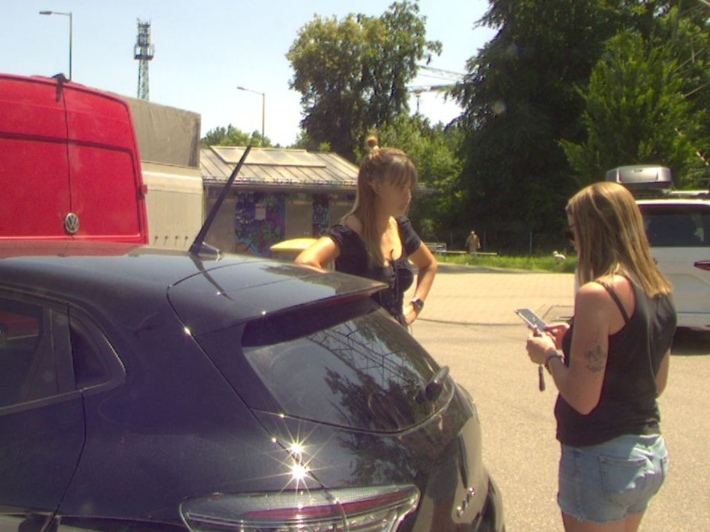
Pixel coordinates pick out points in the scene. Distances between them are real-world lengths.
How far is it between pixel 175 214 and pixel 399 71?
57372 mm

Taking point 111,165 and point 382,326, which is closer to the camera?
point 382,326

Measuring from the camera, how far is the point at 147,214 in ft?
19.8

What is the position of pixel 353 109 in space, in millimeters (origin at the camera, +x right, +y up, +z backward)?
(-242, 13175, -69602)

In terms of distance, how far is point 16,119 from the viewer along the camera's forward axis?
4.83m

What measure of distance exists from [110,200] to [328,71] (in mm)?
57824

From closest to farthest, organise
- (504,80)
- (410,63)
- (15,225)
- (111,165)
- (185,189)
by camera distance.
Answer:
(15,225)
(111,165)
(185,189)
(504,80)
(410,63)

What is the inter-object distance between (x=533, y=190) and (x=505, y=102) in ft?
32.9

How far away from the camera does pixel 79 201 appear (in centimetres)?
529

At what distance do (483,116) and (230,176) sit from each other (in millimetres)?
33864

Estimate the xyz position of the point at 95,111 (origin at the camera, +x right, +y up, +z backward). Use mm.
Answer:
(-1894, 1083, -5513)

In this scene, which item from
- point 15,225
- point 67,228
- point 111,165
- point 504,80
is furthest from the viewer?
point 504,80

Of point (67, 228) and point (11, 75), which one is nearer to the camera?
point (11, 75)

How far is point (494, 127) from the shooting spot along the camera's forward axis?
176 ft

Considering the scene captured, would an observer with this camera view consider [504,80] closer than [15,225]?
No

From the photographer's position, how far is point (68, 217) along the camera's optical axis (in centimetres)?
524

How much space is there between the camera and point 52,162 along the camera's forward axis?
16.7 ft

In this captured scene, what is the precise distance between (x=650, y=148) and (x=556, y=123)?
2141 cm

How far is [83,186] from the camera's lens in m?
5.37

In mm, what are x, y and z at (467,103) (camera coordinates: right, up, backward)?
(7311, 10547, -55258)

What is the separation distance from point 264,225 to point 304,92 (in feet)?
133

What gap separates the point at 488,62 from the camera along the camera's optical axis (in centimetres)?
5458

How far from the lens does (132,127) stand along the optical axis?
19.4ft
